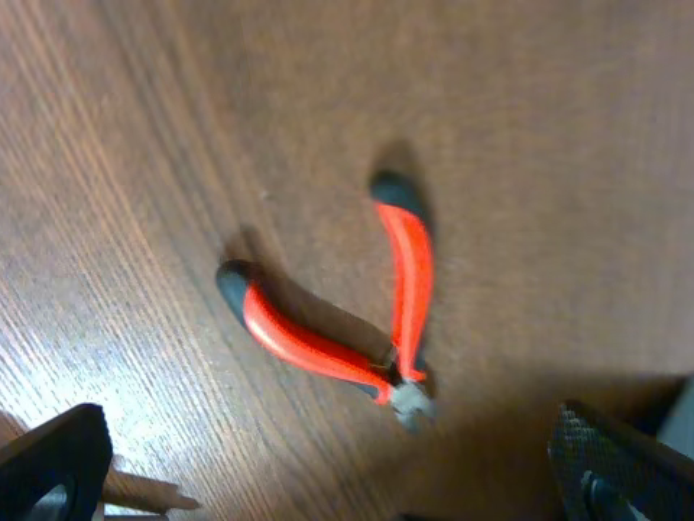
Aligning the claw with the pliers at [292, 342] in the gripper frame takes 0.013 m left and 0.023 m down.
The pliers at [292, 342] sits 0.066 m from the gripper's fingertips.
